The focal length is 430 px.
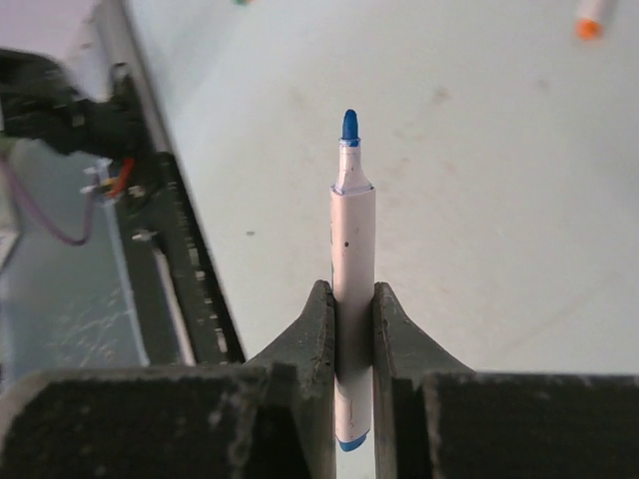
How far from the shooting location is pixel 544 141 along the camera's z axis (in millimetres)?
254

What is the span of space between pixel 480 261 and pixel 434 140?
9.5cm

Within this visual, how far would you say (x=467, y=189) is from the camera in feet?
0.926

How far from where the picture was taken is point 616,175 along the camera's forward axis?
0.743ft

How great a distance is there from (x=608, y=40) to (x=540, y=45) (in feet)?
0.128

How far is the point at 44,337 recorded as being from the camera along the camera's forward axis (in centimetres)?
65.6

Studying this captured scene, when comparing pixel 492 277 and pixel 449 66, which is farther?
pixel 449 66

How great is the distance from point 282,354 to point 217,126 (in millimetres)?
424

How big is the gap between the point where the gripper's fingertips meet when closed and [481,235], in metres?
0.156

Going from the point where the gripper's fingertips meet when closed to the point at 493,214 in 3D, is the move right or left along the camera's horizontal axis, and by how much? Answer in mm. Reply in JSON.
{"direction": "right", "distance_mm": 100}

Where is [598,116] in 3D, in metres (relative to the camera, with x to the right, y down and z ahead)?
(0.163, -0.072, 0.237)

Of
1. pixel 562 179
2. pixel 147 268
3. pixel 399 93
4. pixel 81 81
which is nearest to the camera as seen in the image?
pixel 562 179

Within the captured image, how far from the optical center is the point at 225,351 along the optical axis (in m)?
0.410

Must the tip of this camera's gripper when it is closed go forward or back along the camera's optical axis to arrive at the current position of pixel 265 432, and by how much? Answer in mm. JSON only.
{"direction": "back", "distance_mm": 108}

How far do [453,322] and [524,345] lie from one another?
0.046m

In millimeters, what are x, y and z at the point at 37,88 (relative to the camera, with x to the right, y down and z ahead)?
(-282, -152, 455)

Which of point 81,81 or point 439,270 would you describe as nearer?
point 439,270

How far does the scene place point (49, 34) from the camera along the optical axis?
73.5cm

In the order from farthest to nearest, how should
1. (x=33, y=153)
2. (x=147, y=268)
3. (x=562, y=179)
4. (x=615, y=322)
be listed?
(x=33, y=153), (x=147, y=268), (x=562, y=179), (x=615, y=322)

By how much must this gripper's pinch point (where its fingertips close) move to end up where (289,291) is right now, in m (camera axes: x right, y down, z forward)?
(-0.038, 0.027, 0.224)

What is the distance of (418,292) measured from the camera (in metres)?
0.295

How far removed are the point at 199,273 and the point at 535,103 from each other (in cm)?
34.3

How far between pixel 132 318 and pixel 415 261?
363mm

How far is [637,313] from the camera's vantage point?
8.34 inches

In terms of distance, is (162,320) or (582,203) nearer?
(582,203)

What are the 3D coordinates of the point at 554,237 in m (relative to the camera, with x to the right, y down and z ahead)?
(0.140, -0.001, 0.244)

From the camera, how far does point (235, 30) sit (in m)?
0.477
